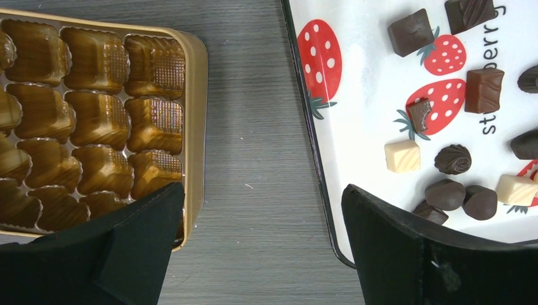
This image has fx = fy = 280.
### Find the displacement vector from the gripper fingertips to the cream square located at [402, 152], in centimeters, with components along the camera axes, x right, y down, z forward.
(12.6, -2.2, 9.6)

